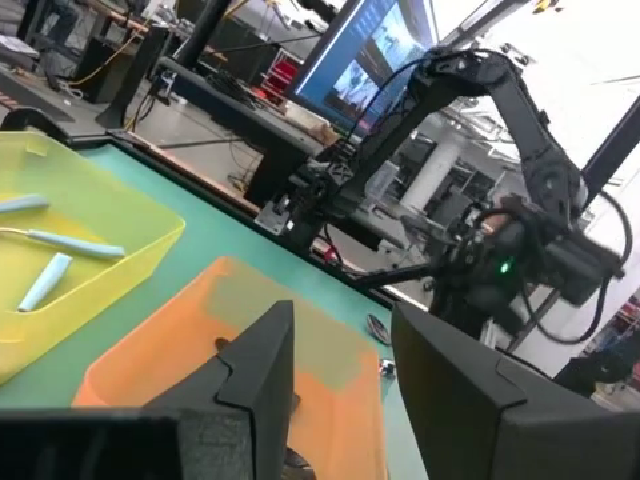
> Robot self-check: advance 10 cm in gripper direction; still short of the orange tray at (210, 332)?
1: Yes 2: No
1
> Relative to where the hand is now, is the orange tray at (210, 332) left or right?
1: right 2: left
2
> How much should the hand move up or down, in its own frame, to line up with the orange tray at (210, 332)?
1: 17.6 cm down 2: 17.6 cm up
1
